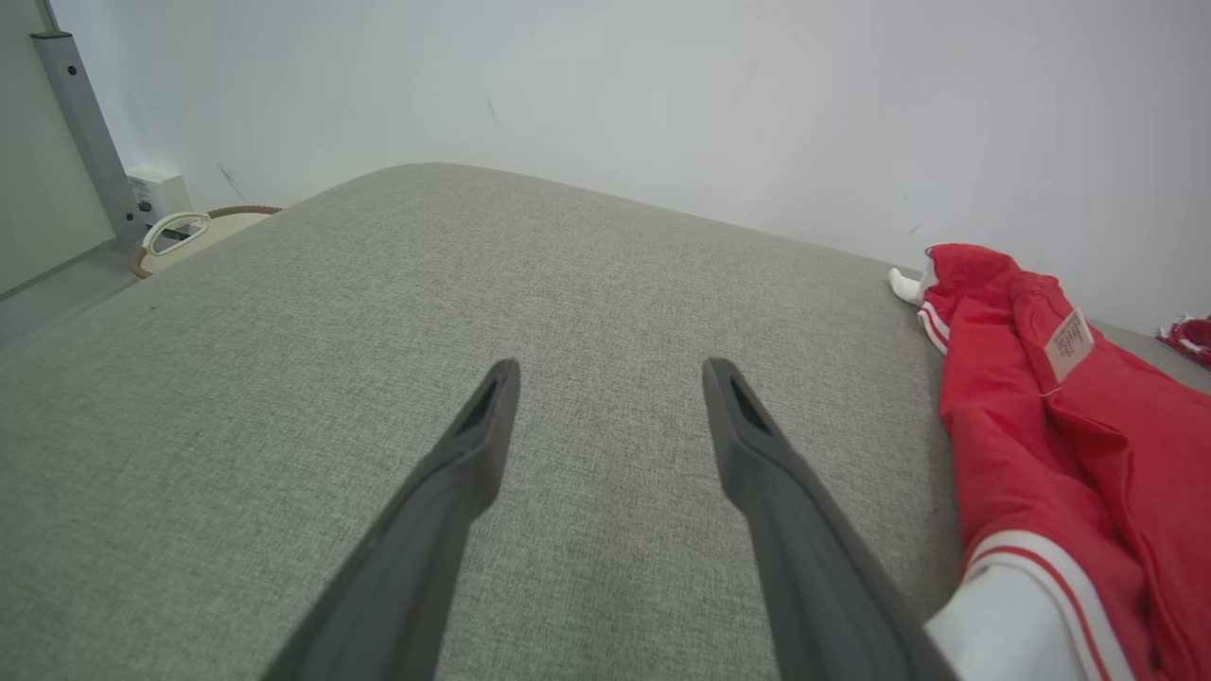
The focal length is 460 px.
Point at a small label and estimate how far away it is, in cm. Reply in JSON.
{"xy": [1070, 346], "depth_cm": 22.3}
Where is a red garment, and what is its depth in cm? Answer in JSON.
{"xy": [1082, 447], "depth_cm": 20.3}
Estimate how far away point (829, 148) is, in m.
0.535
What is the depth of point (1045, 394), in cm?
21.9
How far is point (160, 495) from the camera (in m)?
0.158
